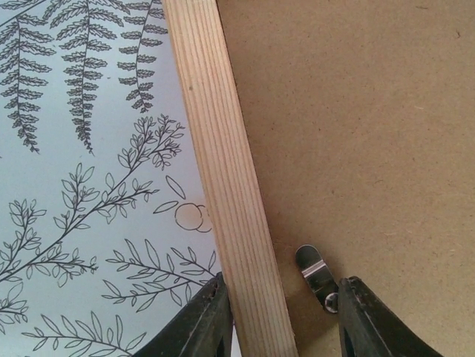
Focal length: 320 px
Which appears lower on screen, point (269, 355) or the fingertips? Point (269, 355).
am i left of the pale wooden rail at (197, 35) No.
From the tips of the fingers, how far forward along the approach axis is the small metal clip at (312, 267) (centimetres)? 0.5 centimetres.
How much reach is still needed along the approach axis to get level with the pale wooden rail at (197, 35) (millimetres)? 27 millimetres.
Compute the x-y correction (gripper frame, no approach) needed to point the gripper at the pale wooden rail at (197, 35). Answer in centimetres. Left: 2.5 centimetres; up: 7.0 centimetres.
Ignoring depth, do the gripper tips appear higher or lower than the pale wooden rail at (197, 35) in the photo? Lower.
